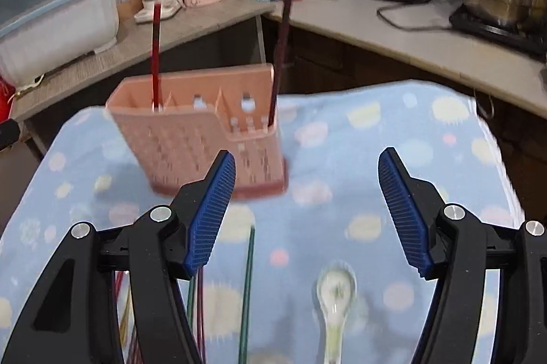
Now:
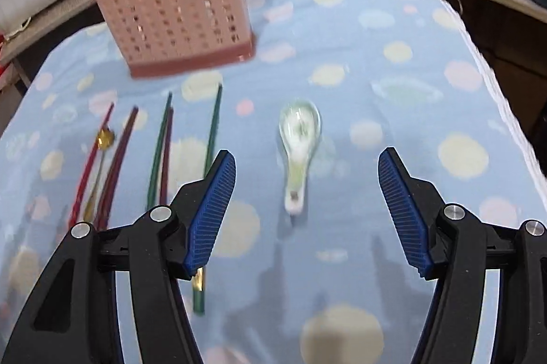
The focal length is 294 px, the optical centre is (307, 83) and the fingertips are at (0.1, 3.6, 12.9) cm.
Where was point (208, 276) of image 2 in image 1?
out of view
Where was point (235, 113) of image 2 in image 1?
[270, 263]
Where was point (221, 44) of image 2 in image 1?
[253, 183]
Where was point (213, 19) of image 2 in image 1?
[246, 160]
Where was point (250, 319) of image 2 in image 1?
out of view
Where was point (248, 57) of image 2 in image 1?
[281, 191]
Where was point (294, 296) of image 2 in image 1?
out of view
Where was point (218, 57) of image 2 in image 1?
[250, 191]
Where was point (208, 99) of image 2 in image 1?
[240, 242]
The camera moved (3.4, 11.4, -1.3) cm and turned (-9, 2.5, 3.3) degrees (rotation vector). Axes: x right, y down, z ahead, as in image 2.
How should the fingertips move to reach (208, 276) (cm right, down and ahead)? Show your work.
In image 1: out of view, so can't triangulate
Depth ≈ 17.4 cm
Right of the camera ≈ -7.3 cm
Down from the camera ≈ 14.3 cm
Offset = (right, down, depth) − fingertips = (-7.3, 14.3, 17.4) − (0.1, 3.6, 12.9) = (-7.4, 10.7, 4.5) cm
Between the fingers? no
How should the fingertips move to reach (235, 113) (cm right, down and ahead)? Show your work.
In image 1: (270, 263)
Lens distortion: too large to triangulate
Depth ≈ 29.7 cm
Right of the camera = (x − centre x) × depth ÷ focal length = (235 − 307) × 29.7 ÷ 294 = -7.3 cm
Down from the camera = (y − centre y) × depth ÷ focal length = (113 − 83) × 29.7 ÷ 294 = 3.0 cm
Offset = (right, down, depth) − fingertips = (-7.3, 3.0, 29.7) − (0.1, 3.6, 12.9) = (-7.4, -0.6, 16.8) cm
Between the fingers? no
